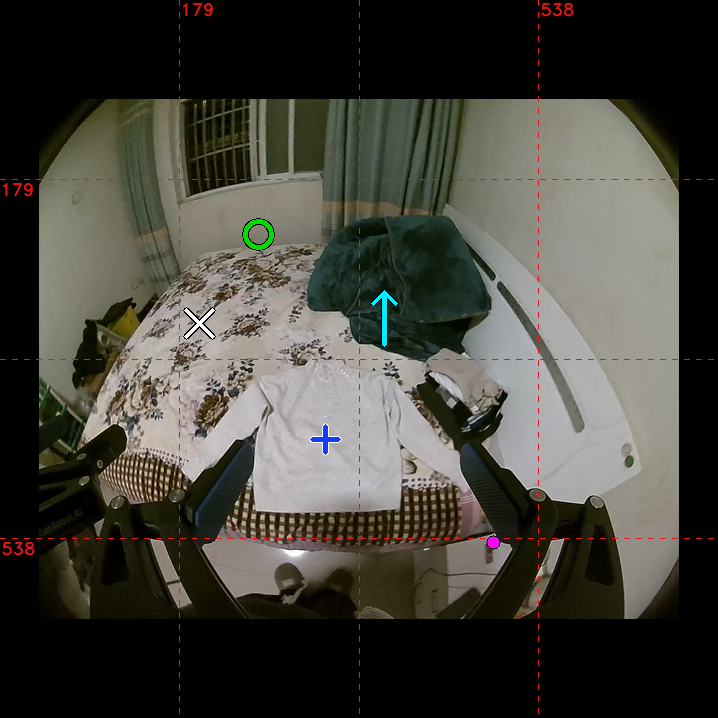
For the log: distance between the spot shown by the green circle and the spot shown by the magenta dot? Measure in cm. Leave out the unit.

244.0

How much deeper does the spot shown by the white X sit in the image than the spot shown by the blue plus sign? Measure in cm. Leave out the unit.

34.4

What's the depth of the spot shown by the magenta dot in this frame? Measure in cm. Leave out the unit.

55.5

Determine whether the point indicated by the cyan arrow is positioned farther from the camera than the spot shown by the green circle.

nope

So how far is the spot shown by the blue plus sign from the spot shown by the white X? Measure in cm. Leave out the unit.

90.5

